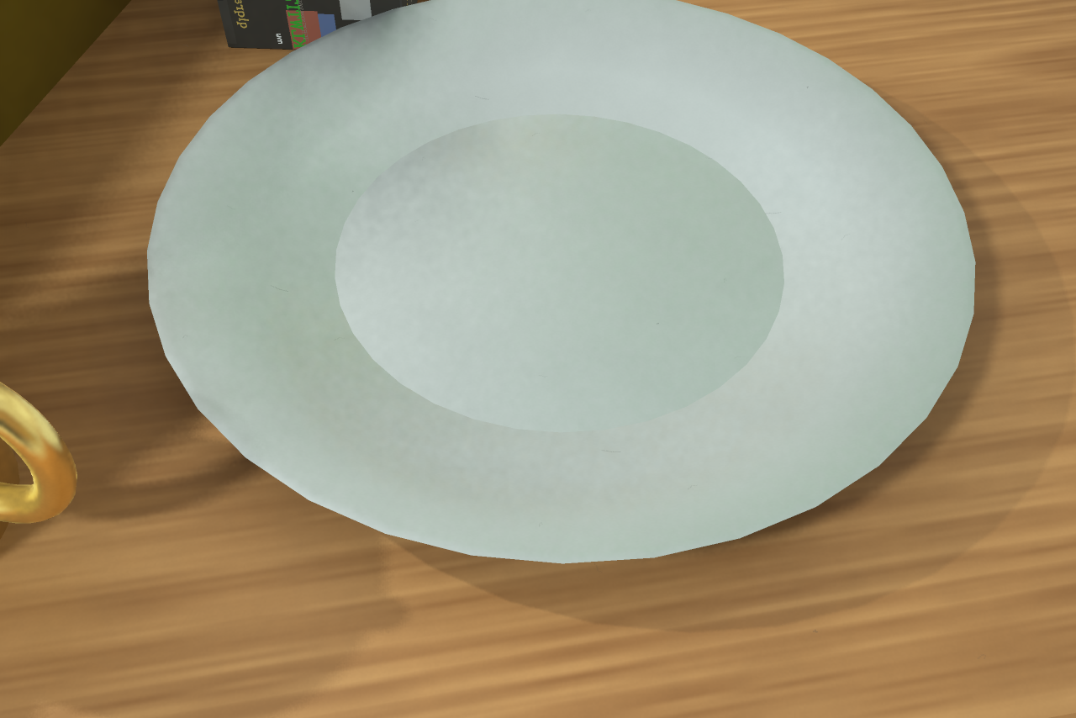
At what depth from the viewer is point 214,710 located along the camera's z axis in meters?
0.28

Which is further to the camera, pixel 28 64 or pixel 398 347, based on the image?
pixel 28 64

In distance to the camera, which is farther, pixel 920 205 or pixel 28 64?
pixel 28 64

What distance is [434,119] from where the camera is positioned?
41.8 cm

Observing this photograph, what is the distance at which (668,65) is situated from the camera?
0.43 metres

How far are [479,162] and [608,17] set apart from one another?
8.7 centimetres

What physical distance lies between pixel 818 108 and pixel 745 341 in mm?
110

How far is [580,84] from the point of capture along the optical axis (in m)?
0.43

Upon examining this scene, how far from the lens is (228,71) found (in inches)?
17.62

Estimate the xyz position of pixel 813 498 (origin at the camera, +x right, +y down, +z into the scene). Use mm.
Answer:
(72, 37, 288)

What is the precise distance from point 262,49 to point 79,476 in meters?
0.21

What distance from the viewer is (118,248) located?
0.38m

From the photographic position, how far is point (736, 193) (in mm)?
396

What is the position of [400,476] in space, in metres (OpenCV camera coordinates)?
(-0.038, 0.032, 0.301)

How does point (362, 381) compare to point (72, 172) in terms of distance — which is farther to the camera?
point (72, 172)

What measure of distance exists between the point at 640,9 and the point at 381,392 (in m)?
0.20

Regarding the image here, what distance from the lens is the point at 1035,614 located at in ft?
0.97

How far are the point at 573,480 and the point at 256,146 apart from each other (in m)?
0.17

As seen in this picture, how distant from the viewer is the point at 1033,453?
1.077ft

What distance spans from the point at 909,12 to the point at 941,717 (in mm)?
322

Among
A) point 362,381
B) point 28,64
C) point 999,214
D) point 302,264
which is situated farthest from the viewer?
point 28,64

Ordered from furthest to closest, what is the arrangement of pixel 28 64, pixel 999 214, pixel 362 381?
pixel 28 64, pixel 999 214, pixel 362 381

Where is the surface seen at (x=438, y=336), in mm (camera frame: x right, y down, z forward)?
(-32, -7, 351)
